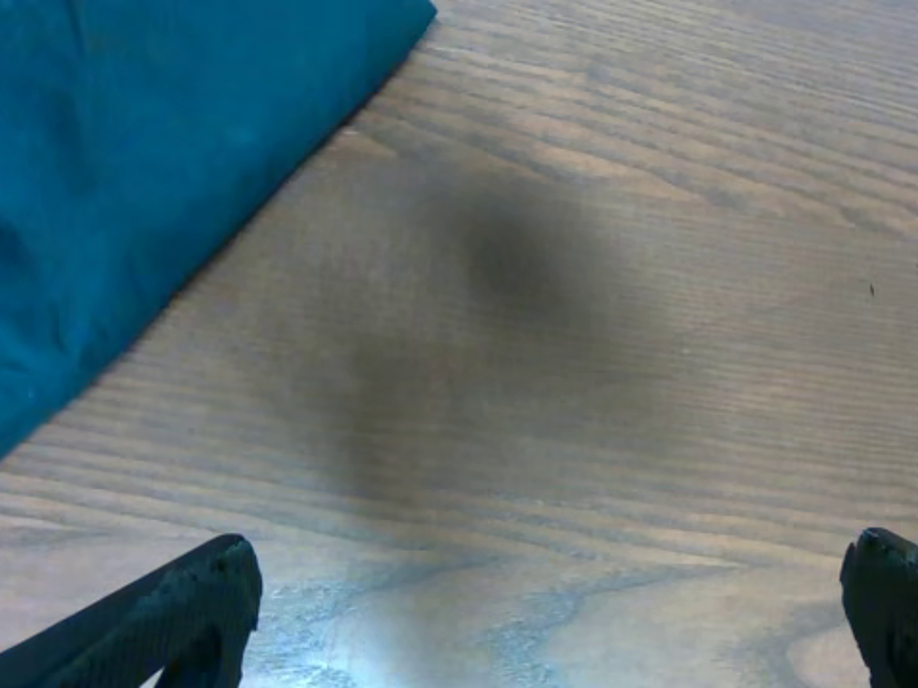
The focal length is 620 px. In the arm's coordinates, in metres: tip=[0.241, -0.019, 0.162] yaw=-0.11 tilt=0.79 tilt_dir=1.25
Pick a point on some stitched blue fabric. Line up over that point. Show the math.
Stitched blue fabric: pixel (134, 111)
Where the gripper would land: (464, 553)
Offset right in the image ≈ -0.142 m
Offset up in the image ≈ 0.165 m
Image right, in the arm's axes = (cos(yaw), sin(yaw)) = (cos(-0.11), sin(-0.11)) = (0.994, -0.110)
Image up, in the arm's axes = (-sin(yaw), cos(yaw)) = (0.110, 0.994)
Move = offset right × image right + offset up × image up = -0.142 × (0.994, -0.110) + 0.165 × (0.110, 0.994) = (-0.123, 0.180) m
Goal = tip + move = (0.241, -0.019) + (-0.123, 0.180) = (0.118, 0.161) m
Distance to move = √((-0.123)² + 0.180²) = 0.218 m
Lined up to begin with (within 0.02 m)? 0.218 ≥ 0.02, so no
